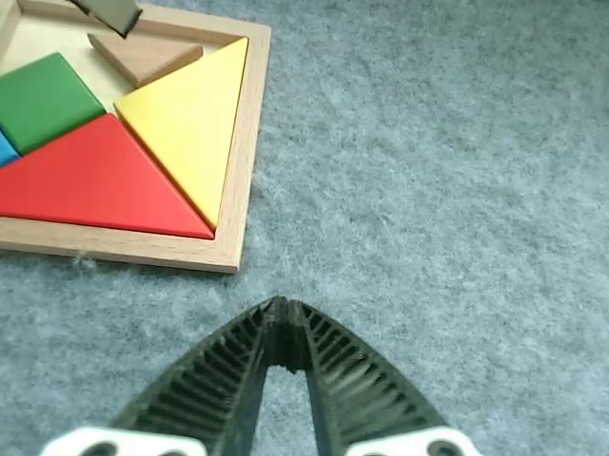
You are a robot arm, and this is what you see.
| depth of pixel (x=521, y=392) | 16.6 centimeters. |
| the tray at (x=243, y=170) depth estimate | 17.3 centimeters. |
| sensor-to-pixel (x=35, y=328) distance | 14.6 centimeters. |
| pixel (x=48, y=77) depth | 17.2 centimeters. |
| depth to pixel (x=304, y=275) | 16.9 centimeters. |
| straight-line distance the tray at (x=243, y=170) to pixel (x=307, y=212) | 3.2 centimeters. |
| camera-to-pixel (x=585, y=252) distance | 19.7 centimeters. |
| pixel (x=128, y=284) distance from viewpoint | 15.7 centimeters. |
